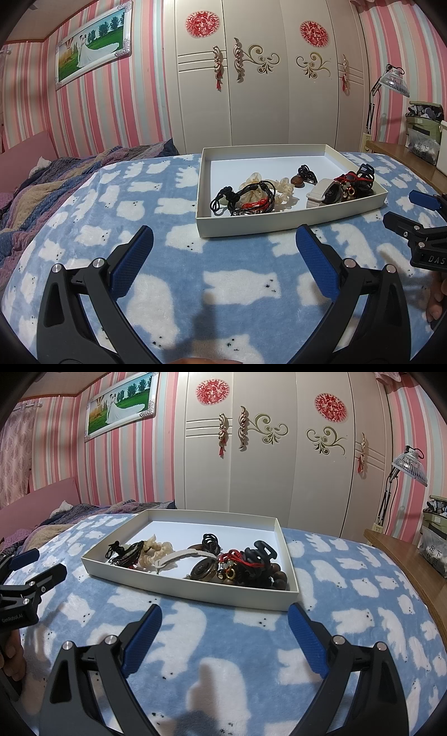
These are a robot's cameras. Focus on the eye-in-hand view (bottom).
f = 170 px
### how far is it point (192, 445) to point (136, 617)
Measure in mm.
1101

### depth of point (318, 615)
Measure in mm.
185

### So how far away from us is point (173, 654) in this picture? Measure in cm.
14.2

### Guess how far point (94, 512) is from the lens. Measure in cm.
133.3

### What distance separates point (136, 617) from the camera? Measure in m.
0.176

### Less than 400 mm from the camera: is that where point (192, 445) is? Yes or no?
No.

